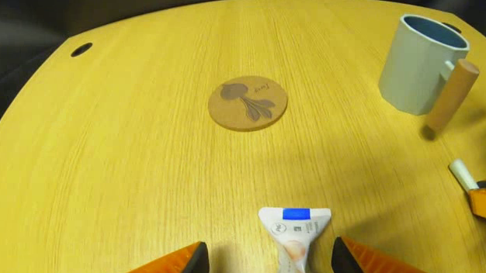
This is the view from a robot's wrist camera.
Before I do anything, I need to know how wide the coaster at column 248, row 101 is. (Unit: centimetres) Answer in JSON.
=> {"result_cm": 8.4}
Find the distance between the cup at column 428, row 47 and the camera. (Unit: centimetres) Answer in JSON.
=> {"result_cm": 17.2}
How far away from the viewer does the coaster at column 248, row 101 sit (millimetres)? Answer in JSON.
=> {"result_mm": 257}
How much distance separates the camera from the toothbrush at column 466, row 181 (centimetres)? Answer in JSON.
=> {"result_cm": 17.9}
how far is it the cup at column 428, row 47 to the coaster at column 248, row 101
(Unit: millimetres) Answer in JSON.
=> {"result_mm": 190}
